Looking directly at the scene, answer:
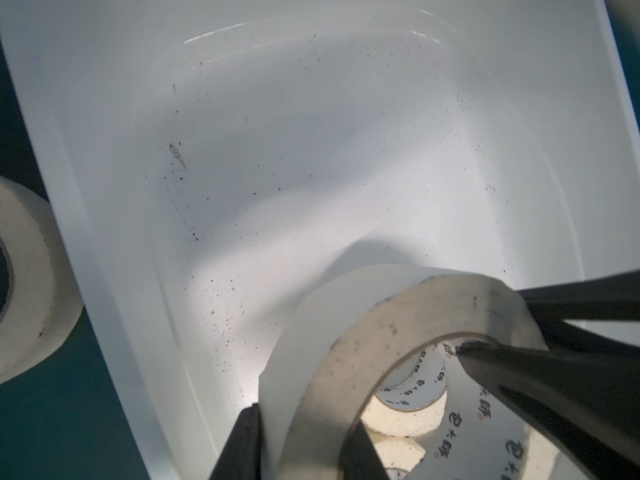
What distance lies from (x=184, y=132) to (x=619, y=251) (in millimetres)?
334

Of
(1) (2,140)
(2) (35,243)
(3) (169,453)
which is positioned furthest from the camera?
(1) (2,140)

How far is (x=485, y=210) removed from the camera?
26.1 cm

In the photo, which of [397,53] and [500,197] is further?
[500,197]

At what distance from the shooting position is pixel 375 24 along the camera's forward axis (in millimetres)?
227

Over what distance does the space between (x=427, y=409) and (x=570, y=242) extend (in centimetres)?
19.1

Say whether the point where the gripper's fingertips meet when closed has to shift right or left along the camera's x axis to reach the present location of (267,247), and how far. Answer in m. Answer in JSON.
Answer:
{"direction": "left", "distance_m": 0.035}

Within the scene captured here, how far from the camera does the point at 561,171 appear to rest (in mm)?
238

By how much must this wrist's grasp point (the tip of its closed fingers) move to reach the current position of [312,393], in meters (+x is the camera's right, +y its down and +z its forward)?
(0.002, -0.018, -0.028)

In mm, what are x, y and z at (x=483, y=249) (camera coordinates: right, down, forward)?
(151, 9, 258)

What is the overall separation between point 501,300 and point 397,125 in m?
0.181

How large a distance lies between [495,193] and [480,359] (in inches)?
8.59

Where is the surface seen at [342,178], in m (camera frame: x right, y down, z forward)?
(0.017, -0.045, 0.215)

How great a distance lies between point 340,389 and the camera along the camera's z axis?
6.8 cm

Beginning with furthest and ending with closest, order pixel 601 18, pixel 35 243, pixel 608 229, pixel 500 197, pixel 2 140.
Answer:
pixel 500 197 → pixel 608 229 → pixel 601 18 → pixel 2 140 → pixel 35 243

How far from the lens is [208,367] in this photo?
179mm

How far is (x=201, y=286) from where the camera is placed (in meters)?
0.180

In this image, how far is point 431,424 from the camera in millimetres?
185

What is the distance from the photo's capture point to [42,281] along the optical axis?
12.7 centimetres

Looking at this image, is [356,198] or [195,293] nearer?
[195,293]

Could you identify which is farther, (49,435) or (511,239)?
(511,239)

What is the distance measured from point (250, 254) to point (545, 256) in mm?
277

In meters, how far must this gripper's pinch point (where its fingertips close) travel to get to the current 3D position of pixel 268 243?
0.119

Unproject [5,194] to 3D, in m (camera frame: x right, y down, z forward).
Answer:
(-0.153, -0.021, 0.124)

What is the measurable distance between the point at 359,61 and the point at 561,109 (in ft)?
0.533

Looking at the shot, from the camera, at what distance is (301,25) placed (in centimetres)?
20.4

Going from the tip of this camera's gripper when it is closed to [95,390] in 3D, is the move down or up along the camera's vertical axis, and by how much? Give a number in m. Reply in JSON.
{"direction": "down", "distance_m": 0.035}
